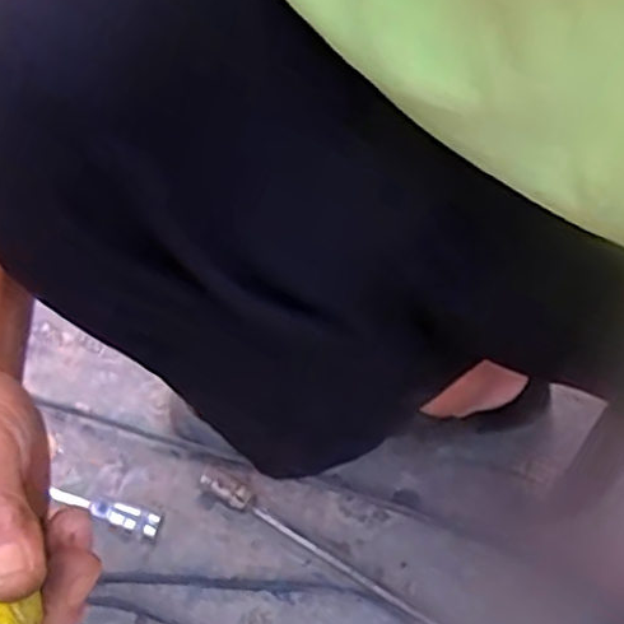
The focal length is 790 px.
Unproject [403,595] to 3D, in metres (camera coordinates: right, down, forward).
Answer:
(0.061, 0.192, 0.514)

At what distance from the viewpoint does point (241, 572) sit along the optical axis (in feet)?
1.691

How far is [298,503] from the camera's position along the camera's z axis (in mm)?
561

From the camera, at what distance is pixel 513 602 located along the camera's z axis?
0.520 meters

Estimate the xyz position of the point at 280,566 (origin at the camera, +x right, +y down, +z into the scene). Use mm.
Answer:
(-22, 177, 520)

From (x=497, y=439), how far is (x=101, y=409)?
30.8cm

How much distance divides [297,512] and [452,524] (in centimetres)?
11.1

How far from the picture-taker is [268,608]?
49.8 centimetres

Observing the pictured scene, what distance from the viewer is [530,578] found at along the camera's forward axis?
1.746 ft

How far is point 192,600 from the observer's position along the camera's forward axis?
49.2cm

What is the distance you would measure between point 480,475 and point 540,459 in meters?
0.052

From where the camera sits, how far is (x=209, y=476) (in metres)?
0.544

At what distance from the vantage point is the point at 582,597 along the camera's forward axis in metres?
0.529

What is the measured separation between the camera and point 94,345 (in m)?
0.656

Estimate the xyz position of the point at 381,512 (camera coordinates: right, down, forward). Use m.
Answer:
(0.049, 0.148, 0.561)
